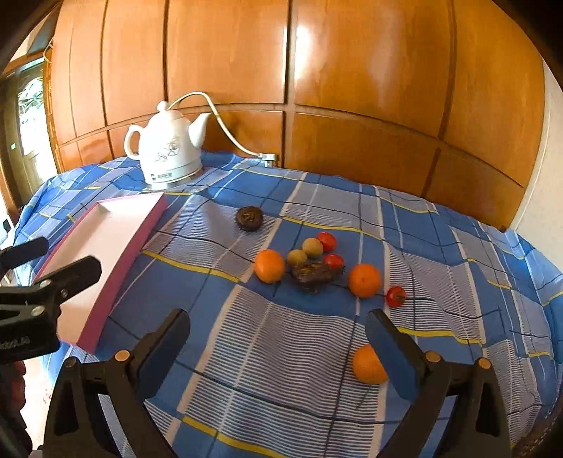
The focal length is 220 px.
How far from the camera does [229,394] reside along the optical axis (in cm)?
14.5

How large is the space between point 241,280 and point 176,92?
59.1 centimetres

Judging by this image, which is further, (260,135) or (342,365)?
(260,135)

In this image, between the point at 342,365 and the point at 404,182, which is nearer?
the point at 342,365

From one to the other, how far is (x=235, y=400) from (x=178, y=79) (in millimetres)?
713

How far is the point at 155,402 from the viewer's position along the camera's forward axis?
131 mm

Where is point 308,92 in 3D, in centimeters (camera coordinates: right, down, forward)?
(7.1, -35.1, 40.1)

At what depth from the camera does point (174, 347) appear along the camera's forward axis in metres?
0.082

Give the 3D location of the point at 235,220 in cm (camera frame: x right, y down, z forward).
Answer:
(-6.2, -3.9, 31.8)

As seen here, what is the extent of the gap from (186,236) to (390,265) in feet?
0.955

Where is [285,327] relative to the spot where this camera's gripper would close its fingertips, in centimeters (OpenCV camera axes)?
(0.7, 4.3, 7.4)

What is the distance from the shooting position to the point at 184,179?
0.437 meters

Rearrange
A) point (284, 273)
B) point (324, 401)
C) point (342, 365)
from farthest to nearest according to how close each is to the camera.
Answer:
1. point (284, 273)
2. point (342, 365)
3. point (324, 401)

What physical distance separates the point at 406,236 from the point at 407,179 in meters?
0.222

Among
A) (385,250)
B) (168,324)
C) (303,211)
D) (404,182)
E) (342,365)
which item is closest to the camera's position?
(168,324)

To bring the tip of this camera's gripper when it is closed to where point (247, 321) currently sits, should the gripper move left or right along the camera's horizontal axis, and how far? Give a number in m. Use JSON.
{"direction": "left", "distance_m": 0.030}

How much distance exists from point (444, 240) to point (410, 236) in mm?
81

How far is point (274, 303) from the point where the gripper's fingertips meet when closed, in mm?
99

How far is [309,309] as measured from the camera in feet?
0.726

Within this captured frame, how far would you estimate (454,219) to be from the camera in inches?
15.45

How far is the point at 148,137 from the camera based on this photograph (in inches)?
14.25

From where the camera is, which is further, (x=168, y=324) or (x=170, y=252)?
(x=170, y=252)

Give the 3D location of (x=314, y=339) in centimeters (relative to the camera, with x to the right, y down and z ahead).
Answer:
(3.6, 9.0, 19.2)

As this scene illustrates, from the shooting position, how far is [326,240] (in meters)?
0.287

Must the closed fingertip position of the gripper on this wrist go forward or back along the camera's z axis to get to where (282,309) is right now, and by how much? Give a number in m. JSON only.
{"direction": "forward", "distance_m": 0.090}

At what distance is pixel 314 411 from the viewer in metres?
0.136

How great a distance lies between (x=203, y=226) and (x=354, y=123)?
0.399 metres
